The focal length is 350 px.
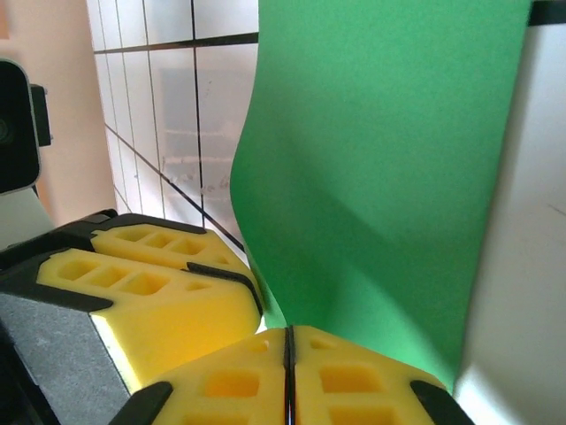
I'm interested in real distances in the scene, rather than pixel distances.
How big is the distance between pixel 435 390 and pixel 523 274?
0.031 metres

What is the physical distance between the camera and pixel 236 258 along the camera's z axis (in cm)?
11.4

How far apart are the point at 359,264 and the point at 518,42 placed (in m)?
0.068

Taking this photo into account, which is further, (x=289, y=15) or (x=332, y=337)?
(x=289, y=15)

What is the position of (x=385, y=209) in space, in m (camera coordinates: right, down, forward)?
(0.029, -0.002, 0.098)

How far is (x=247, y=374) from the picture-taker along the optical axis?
0.070 meters

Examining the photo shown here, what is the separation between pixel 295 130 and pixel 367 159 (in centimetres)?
3.6

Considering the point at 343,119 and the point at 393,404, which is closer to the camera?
the point at 393,404

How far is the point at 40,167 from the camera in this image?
126mm

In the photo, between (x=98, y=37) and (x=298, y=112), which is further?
(x=98, y=37)

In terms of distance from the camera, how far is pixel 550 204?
6.5cm

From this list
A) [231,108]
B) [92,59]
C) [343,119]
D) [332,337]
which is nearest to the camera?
[332,337]

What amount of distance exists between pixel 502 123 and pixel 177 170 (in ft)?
0.750

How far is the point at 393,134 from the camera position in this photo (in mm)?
91

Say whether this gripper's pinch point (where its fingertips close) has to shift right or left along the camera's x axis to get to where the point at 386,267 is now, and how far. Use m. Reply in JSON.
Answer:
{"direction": "right", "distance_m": 0.028}

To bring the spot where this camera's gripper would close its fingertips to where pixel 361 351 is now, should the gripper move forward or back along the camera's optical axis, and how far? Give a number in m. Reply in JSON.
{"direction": "back", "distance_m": 0.019}

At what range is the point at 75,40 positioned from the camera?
50.5cm

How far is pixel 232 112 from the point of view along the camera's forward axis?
0.167m

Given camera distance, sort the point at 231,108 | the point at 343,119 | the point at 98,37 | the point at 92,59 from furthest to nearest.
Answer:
the point at 92,59, the point at 98,37, the point at 231,108, the point at 343,119

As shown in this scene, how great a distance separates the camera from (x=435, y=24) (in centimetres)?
7.6

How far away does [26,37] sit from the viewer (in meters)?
0.482

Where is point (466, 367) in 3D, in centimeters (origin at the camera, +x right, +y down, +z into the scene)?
(4.6, 3.8, 8.6)

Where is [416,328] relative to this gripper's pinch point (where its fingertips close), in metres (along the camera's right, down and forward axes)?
(0.035, -0.003, 0.004)

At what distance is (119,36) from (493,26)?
37.0cm

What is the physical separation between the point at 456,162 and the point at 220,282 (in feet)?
0.222

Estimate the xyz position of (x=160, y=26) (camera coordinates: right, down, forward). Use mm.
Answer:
(-82, -127, 232)

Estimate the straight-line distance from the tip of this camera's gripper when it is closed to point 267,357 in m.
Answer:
0.022
